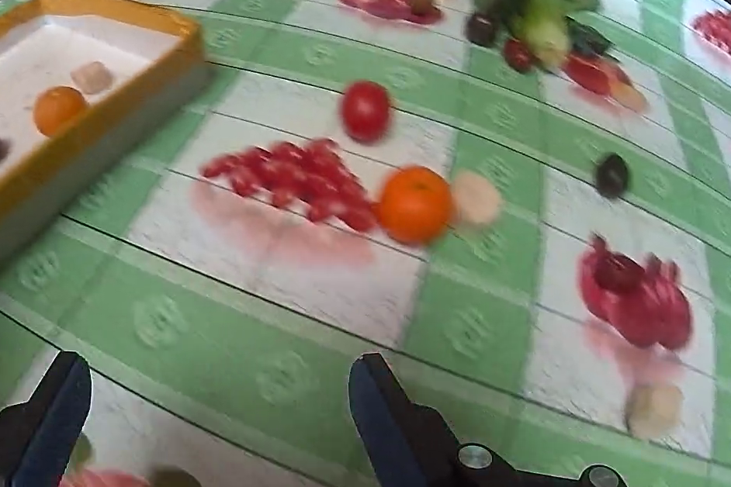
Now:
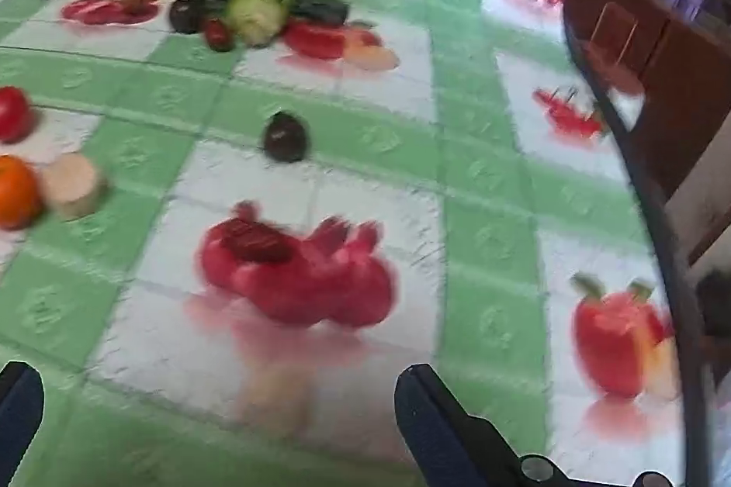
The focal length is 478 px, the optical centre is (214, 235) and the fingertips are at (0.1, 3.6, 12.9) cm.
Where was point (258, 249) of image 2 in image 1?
[619, 281]
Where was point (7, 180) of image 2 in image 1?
[431, 195]
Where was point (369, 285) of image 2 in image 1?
[678, 316]
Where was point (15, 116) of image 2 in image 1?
[380, 116]
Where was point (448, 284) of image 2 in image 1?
[715, 317]
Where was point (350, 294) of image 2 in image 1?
[670, 323]
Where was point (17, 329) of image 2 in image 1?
[449, 354]
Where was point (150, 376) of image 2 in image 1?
[565, 395]
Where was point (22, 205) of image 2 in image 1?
[443, 223]
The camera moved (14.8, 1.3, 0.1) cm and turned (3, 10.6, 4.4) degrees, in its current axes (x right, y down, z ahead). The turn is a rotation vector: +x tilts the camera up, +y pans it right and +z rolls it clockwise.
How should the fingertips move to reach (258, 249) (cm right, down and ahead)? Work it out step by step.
In image 1: (619, 281)
Lens distortion: too large to triangulate
Depth by eye ≈ 19.9 cm
Right of the camera = (x - centre x) * depth / focal length = (258 - 214) * 19.9 / 478 = 1.8 cm
Down from the camera = (y - centre y) * depth / focal length = (249 - 235) * 19.9 / 478 = 0.6 cm
From the fingertips = (right, down, depth) - fingertips = (1.8, 0.6, 19.9) - (0.1, 3.6, 12.9) = (1.7, -3.0, 7.0) cm
If I closed now, would that point be between the fingertips? no
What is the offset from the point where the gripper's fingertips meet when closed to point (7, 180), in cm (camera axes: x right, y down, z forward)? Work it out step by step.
In image 1: (431, 195)
Lens distortion: too large to triangulate
Depth by eye ≈ 20.0 cm
Right of the camera ≈ -9.4 cm
Down from the camera ≈ -2.5 cm
From the fingertips = (right, down, depth) - fingertips = (-9.4, -2.5, 20.0) - (0.1, 3.6, 12.9) = (-9.5, -6.1, 7.1) cm
If I closed now, would that point be between the fingertips? no
